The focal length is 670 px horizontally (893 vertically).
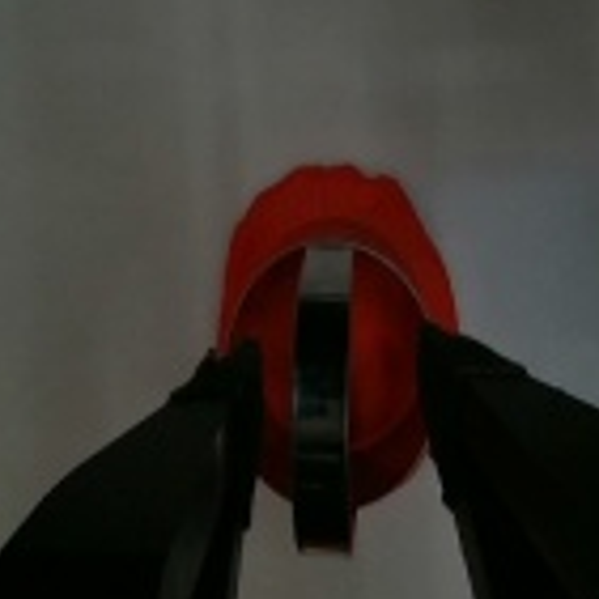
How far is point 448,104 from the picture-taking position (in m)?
0.204

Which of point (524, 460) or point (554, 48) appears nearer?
point (524, 460)

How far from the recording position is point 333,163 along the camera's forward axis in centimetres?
20.9

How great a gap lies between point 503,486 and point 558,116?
5.00 inches

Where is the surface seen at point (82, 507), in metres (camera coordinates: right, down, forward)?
(-0.027, 0.019, 0.083)

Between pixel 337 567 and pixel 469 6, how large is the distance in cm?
14.5

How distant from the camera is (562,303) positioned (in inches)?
8.30

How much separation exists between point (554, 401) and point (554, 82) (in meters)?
0.120

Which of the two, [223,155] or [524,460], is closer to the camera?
[524,460]

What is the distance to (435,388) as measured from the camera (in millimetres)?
134

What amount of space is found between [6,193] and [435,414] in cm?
15.8

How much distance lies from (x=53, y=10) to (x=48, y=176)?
40 mm

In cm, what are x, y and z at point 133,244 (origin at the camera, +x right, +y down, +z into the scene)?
(-5.5, -1.4, 22.0)

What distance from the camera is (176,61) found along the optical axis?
0.209 metres

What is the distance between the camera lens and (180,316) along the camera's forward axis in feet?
0.729

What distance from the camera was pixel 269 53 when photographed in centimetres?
20.6

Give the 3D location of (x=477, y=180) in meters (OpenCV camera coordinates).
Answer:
(0.056, -0.028, 0.207)

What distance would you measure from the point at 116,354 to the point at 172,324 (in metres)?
0.021

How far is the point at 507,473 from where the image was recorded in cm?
10.0

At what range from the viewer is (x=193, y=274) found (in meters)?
0.219
